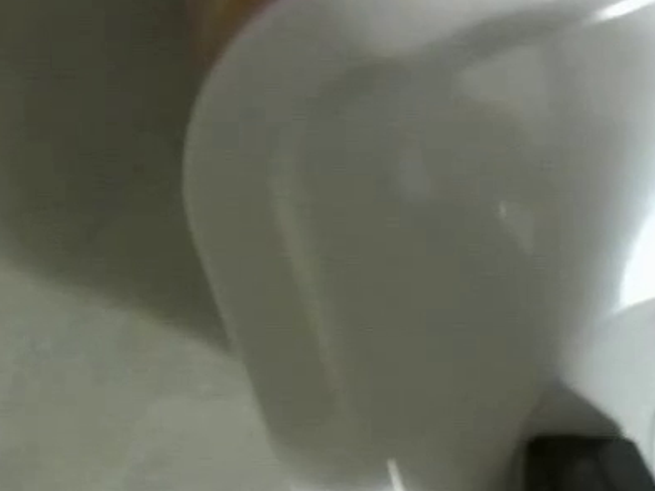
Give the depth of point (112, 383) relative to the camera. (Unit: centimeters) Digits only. 33.8
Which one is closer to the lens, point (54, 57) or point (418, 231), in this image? point (418, 231)
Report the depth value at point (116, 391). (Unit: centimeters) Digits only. 33.8
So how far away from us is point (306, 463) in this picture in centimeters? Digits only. 16.9
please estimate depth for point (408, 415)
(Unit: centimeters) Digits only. 16.8
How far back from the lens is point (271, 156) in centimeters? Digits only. 15.4
